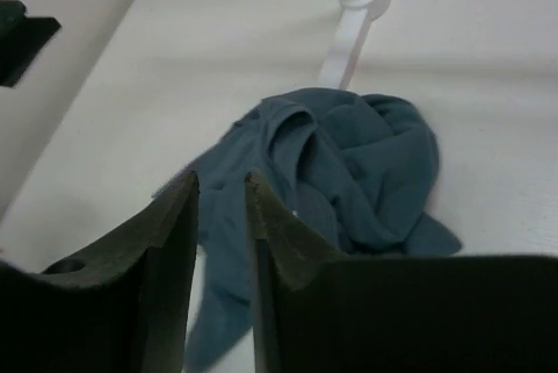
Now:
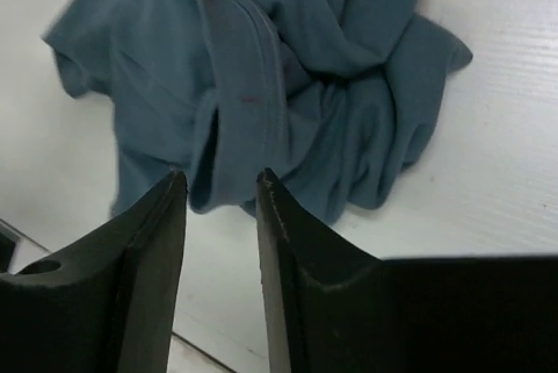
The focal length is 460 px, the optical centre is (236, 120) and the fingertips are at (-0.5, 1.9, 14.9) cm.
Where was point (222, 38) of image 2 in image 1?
[304, 215]
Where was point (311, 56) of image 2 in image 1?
[356, 232]
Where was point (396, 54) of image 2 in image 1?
[410, 237]
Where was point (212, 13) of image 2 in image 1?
[299, 200]
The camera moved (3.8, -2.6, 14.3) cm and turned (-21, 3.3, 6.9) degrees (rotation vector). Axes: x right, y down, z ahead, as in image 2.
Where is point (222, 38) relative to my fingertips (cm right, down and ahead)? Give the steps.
Match in image 1: (304, 215)
Lens distortion: small
Without the rotation = (304, 215) rotated by (21, -3.3, -6.9) degrees = (277, 38)
Disparity in x = 277 - 222 = 55 px
Pixels from centre = 277 - 236 = 41 px
Depth = (focal length * move right - pixels from centre * move ahead) / disparity = (460 * 3.8 - 41 * 14.3) / 55 = (1748 - 586.3) / 55 = 1161.7 / 55 = 21.1 cm
Right of the camera = (x - centre x) * depth / focal length = (222 - 236) * 21.1 / 460 = -0.6 cm
Down from the camera = (y - centre y) * depth / focal length = (38 - 120) * 21.1 / 460 = -3.8 cm
From the fingertips = (right, down, depth) - fingertips = (-0.6, -3.8, 21.1) - (-0.5, 1.9, 14.9) = (-0.1, -5.7, 6.2) cm
Between the fingers? no
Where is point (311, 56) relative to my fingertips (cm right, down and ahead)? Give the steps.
Match in image 1: (356, 232)
Lens distortion: small, but the shift is too small to rely on once the turn is undone
Depth by eye ~ 23.5 cm
Right of the camera = (x - centre x) * depth / focal length = (311 - 236) * 23.5 / 460 = 3.8 cm
Down from the camera = (y - centre y) * depth / focal length = (56 - 120) * 23.5 / 460 = -3.3 cm
From the fingertips = (right, down, depth) - fingertips = (3.8, -3.3, 23.5) - (-0.5, 1.9, 14.9) = (4.3, -5.2, 8.6) cm
Between the fingers? no
